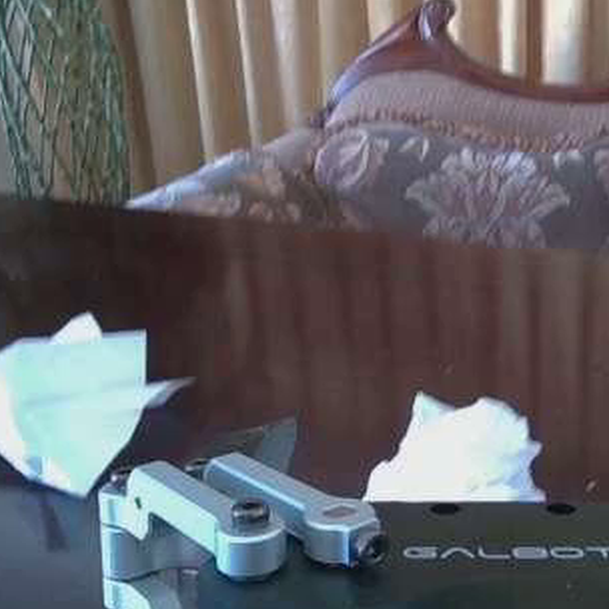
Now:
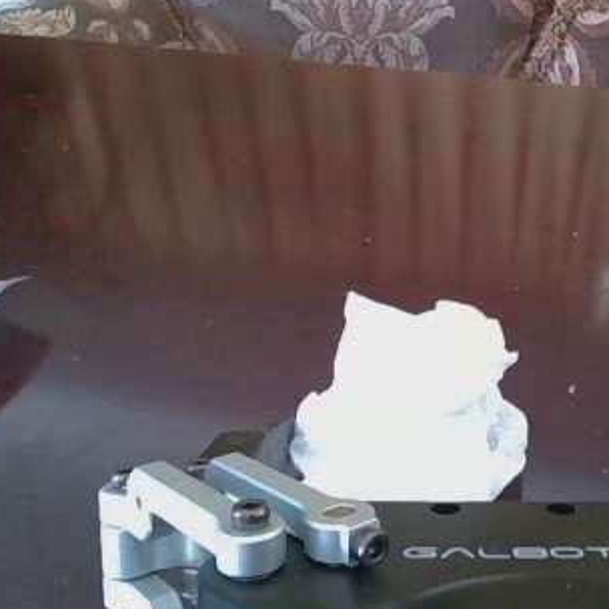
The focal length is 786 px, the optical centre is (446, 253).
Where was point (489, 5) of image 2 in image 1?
[602, 193]
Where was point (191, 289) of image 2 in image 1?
[309, 397]
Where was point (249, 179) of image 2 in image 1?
[362, 322]
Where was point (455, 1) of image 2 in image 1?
[571, 190]
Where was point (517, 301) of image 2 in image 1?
[559, 419]
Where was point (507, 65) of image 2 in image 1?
out of view
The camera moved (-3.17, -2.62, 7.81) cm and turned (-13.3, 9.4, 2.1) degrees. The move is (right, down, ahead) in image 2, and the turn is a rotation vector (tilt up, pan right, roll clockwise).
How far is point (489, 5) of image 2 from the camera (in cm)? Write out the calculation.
Match in image 1: (602, 193)
Lens distortion: small
With the camera's turn undone = (602, 193) rotated by (13.3, -9.4, -2.1) degrees = (469, 2)
Shift in x = 469 − 489 = -20 px
Pixels from centre = 469 − 446 = 23 px
Depth = (focal length × move right − pixels from centre × move ahead) ÷ shift = (786 × (-3.17) − 23 × 7.81) ÷ (-20) = (-2491.62 − 179.63) ÷ (-20) = -2671.25 ÷ (-20) = 133.6 cm
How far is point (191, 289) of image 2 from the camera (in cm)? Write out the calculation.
Match in image 1: (309, 397)
Lens distortion: small
With the camera's turn undone = (309, 397) rotated by (13.3, -9.4, -2.1) degrees = (176, 222)
Shift in y = 222 − 289 = -67 px
Pixels from centre = 222 − 253 = -31 px
Depth = (focal length × move down − pixels from centre × move ahead) ÷ shift = (786 × (-2.62) − (-31) × 7.81) ÷ (-67) = (-2059.32 − (-242.11)) ÷ (-67) = -1817.21 ÷ (-67) = 27.1 cm
